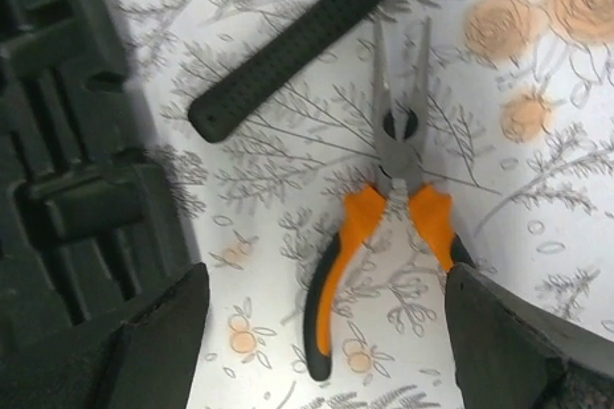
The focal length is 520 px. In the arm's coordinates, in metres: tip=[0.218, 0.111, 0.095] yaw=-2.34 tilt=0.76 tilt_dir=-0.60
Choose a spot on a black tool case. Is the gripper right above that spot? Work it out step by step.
Black tool case: pixel (53, 291)
Where the gripper would land: (354, 235)
Error right in the image ~ -0.138 m
Error up in the image ~ -0.027 m
Image right, in the arm's axes = (cos(yaw), sin(yaw)) = (cos(-2.34), sin(-2.34)) = (-0.696, -0.718)
Image up, in the arm's axes = (-sin(yaw), cos(yaw)) = (0.718, -0.696)
Move = error right * image right + error up * image up = -0.138 * (-0.696, -0.718) + (-0.027) * (0.718, -0.696) = (0.077, 0.118) m
Goal = tip + move = (0.218, 0.111) + (0.077, 0.118) = (0.295, 0.229) m
Distance to move = sqrt(0.077**2 + 0.118**2) = 0.141 m
Lined up (within 0.02 m)? 0.141 >= 0.02, so no
